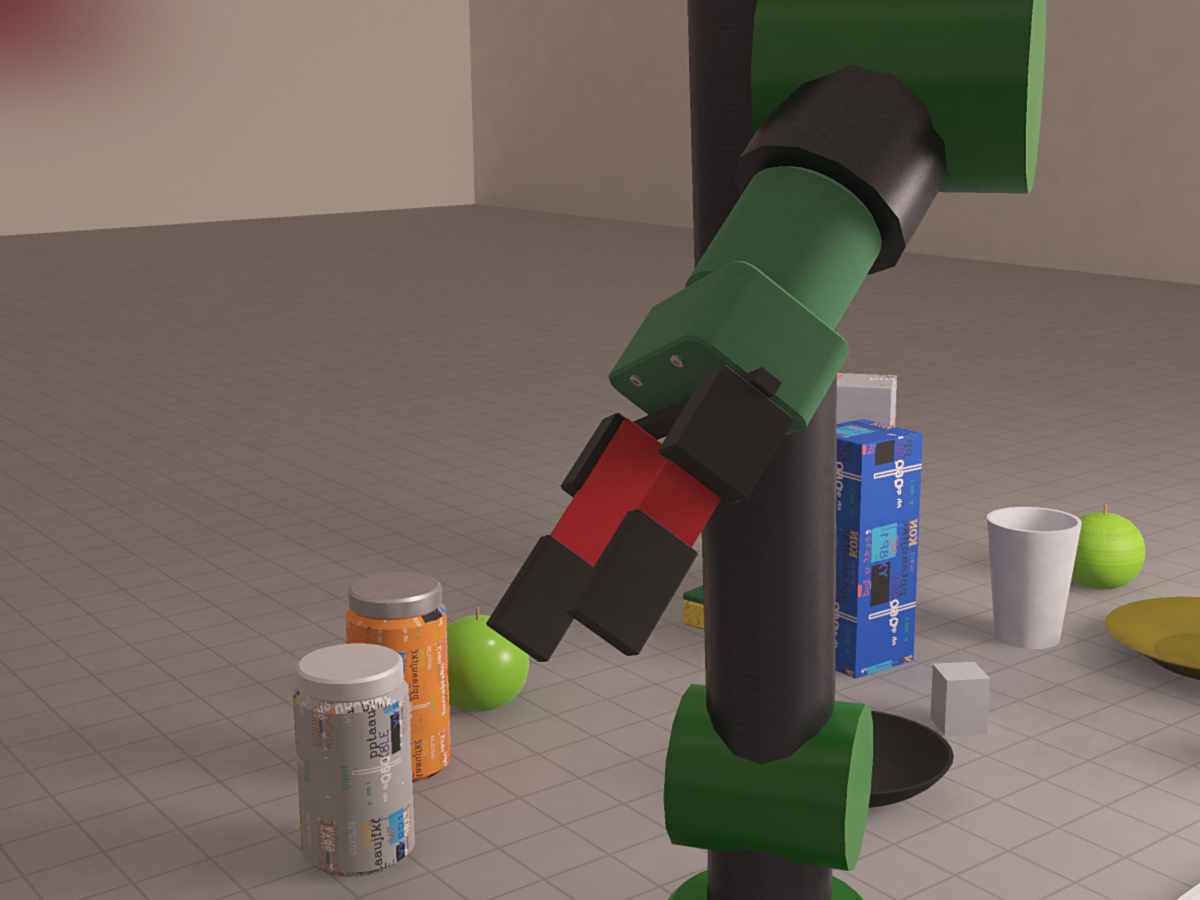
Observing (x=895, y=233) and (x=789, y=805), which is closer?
(x=895, y=233)

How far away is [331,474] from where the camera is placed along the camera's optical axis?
1962 millimetres

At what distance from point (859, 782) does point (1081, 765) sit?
36.1 centimetres

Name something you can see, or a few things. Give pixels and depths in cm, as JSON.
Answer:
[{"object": "box", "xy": [876, 545], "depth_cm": 127.2}, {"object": "jar", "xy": [353, 759], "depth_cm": 95.4}]

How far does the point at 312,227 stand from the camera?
5135 mm

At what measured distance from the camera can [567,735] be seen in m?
1.18

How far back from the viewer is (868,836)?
1024 millimetres

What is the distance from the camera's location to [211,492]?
1.88 metres

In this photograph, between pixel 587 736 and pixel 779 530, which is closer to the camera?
pixel 779 530

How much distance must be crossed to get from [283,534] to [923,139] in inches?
49.85

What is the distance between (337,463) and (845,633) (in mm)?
917

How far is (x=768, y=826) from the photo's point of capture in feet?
2.66

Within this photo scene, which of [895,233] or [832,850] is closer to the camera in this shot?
[895,233]

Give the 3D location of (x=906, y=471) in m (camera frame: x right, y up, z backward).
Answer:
(0.250, -0.018, -1.277)

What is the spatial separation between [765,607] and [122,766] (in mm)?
580

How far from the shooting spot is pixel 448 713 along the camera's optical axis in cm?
112.1

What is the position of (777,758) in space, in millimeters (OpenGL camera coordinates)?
(92, -159, -809)

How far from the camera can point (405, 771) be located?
3.219 feet
